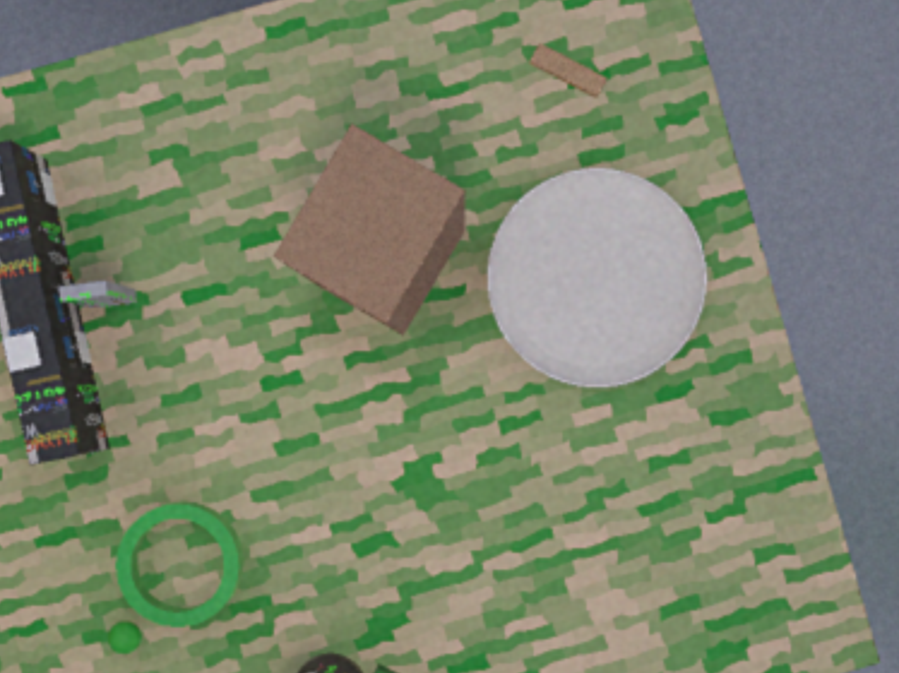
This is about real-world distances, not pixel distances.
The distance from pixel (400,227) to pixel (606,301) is 280 mm.
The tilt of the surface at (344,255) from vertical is 90°.
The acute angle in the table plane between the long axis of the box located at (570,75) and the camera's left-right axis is 28°.
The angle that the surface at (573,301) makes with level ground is 0°.
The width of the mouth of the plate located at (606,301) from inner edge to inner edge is 175 mm.
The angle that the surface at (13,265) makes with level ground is 0°.
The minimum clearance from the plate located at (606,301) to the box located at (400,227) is 26 mm.
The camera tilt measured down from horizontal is 88°.
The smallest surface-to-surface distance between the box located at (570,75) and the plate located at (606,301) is 62 mm.
